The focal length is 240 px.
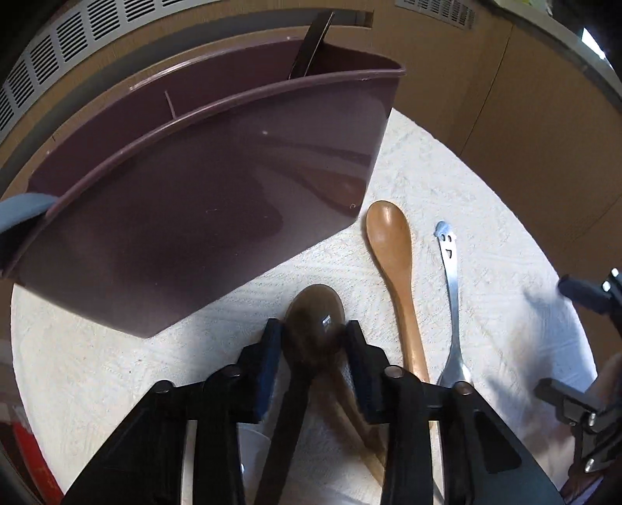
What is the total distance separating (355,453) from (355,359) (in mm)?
59

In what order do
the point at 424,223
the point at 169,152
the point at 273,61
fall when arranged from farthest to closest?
the point at 424,223, the point at 273,61, the point at 169,152

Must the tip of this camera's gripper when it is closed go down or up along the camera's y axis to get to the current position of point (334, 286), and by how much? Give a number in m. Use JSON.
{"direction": "up", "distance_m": 0.022}

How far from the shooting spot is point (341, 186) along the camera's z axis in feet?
0.352

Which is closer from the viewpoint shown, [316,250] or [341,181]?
[341,181]

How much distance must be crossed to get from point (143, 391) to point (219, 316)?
7.1cm

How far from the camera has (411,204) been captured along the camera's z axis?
162 millimetres

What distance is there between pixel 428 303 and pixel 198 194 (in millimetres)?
130

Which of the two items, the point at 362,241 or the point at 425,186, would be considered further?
the point at 425,186

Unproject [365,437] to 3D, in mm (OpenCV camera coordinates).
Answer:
(26, 87, 93)

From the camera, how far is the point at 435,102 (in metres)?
0.405

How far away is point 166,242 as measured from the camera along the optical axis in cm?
7.4

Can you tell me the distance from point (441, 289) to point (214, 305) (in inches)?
5.34

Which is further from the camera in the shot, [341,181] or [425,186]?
[425,186]

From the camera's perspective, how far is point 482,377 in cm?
10.6

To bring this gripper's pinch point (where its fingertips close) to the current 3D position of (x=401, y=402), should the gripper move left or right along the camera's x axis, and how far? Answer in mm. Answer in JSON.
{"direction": "right", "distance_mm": 27}

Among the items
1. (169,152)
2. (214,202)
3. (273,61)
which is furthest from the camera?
(273,61)

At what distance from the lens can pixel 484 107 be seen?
414mm

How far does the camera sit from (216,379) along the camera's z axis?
6.9cm

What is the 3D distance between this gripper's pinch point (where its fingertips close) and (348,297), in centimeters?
2.6

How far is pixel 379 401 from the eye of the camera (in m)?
0.065

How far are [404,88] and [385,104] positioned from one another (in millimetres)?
400

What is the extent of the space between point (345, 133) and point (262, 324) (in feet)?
0.329

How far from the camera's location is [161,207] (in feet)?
0.200

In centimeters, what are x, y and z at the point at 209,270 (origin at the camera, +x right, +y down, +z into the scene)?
(-4.7, 0.4, 10.3)

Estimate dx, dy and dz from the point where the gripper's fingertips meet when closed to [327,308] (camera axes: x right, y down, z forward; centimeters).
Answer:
(0.8, -1.1, -0.8)

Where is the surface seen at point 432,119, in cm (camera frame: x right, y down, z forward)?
(29.5, -35.1, 45.2)
